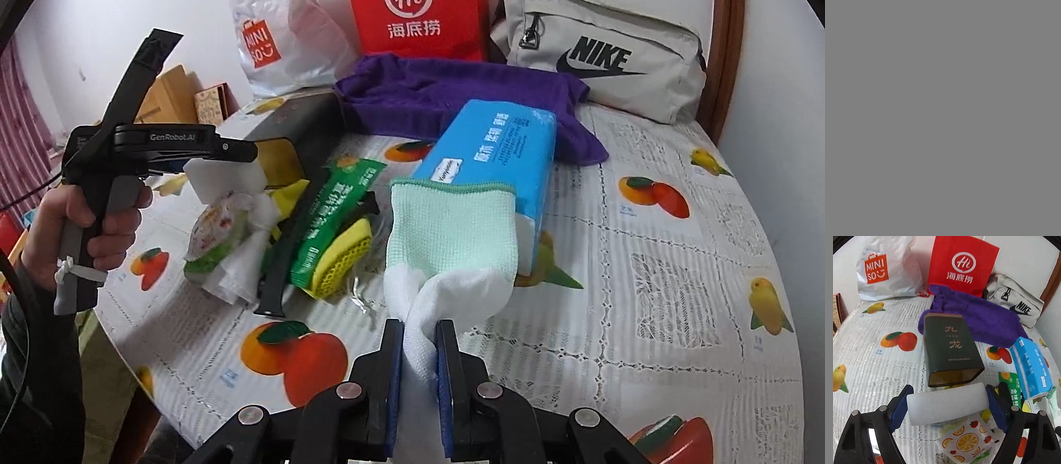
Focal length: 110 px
Tell me how far into the scene the point at column 958, row 410 sits, measured from the camera. Answer in m.
It's roughly 0.085m from the lens.
how far away is the white sponge block at column 948, row 409 from the dark green tin at column 950, row 348
Answer in m.
Straight line: 0.086m.
distance camera the white sponge block at column 948, row 409
Answer in m.
Close to 0.083m.
Tell me how far into the scene the point at column 930, row 403 sits, measured from the camera. Answer in m.
I'd say 0.082m.
Is the point at column 990, row 307 located more distant from the camera compared to the dark green tin at column 950, row 348? (Y/N)
Y
please estimate depth for the point at column 1014, row 379
Answer in m.
Roughly 0.173m.
Straight-line distance, the point at column 1039, row 365 to the point at column 958, row 410? Answer in m.
~0.235m
